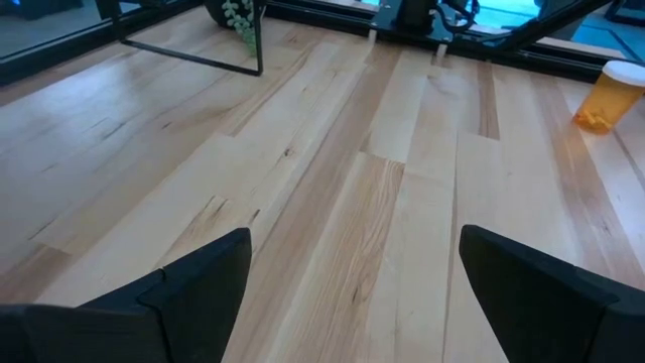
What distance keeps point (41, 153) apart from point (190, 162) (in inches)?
4.68

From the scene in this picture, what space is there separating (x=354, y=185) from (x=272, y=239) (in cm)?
8.4

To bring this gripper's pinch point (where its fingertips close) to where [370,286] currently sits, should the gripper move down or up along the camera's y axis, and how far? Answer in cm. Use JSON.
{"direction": "down", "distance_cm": 4.5}

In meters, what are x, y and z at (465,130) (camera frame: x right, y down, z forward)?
(0.147, -0.057, 0.344)

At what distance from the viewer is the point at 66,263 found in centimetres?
19.5

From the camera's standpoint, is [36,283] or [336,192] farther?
[336,192]

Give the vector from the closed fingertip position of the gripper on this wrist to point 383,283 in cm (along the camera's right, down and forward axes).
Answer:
(2.6, 4.3, 9.5)

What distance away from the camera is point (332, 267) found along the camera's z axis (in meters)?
0.21

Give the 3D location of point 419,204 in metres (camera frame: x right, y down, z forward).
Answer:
(0.074, 0.016, 0.259)

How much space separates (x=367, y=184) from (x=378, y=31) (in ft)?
1.07

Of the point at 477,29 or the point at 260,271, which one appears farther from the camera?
the point at 477,29

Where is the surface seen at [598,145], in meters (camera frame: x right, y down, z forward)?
(0.291, -0.041, 0.345)

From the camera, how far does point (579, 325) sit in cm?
6.2

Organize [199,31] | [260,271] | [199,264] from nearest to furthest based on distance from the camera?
[199,264] → [260,271] → [199,31]

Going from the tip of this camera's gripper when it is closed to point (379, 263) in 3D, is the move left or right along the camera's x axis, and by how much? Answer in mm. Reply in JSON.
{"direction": "right", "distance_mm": 25}

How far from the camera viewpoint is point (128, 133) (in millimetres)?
290

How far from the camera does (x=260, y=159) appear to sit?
28.0 cm

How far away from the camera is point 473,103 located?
388 mm

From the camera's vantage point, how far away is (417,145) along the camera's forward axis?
31.6 centimetres

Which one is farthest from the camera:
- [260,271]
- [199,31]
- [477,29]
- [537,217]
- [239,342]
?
[477,29]

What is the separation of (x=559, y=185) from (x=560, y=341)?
27.9cm

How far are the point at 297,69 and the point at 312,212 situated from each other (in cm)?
24.0

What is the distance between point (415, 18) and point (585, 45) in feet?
0.98

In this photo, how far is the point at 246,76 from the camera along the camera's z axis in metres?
0.39

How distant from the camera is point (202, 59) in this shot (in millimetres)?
407

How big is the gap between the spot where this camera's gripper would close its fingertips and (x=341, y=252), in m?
0.11
